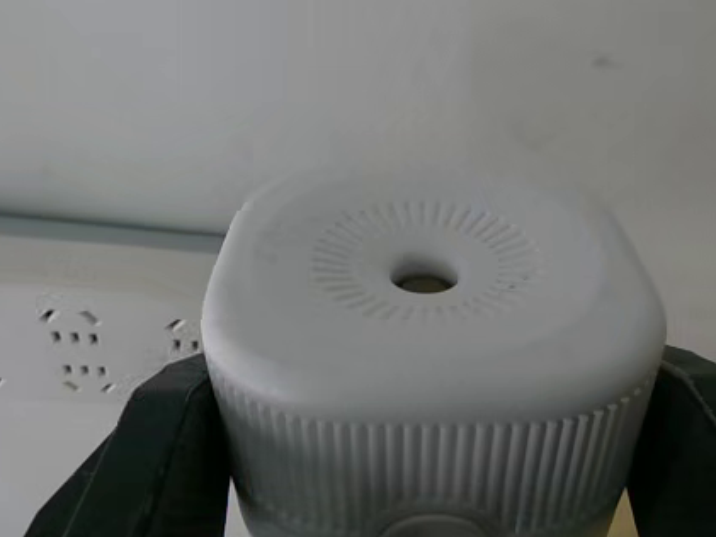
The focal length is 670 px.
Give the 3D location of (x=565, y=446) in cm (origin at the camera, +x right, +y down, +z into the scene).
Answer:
(2.2, 1.9, 7.0)

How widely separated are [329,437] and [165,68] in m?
0.15

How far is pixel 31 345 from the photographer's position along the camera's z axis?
25.0 centimetres

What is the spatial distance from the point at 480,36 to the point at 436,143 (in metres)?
0.04

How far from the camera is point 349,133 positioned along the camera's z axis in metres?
0.21

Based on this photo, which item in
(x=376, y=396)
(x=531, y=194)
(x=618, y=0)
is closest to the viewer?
(x=376, y=396)

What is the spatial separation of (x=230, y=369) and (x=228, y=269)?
0.053ft

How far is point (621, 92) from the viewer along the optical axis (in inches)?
7.88

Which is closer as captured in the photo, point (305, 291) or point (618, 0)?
point (305, 291)

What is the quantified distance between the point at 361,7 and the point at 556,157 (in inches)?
3.27

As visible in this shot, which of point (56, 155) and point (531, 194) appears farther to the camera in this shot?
point (56, 155)

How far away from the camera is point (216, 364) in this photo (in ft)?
0.25

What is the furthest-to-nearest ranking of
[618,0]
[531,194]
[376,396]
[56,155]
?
[56,155]
[618,0]
[531,194]
[376,396]

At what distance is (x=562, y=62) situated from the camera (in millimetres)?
192

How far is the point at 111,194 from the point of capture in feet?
0.77

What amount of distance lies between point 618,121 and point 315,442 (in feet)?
0.57

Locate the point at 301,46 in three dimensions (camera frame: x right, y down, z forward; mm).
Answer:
(-16, -62, 189)

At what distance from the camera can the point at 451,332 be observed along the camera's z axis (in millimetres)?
74

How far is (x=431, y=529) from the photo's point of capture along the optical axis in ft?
0.25

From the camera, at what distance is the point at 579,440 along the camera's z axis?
7.1 centimetres

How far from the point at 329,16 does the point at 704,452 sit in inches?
5.85

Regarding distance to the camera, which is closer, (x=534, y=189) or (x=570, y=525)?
(x=570, y=525)

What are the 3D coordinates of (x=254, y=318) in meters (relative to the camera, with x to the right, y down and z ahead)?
(-0.012, 0.006, 0.077)
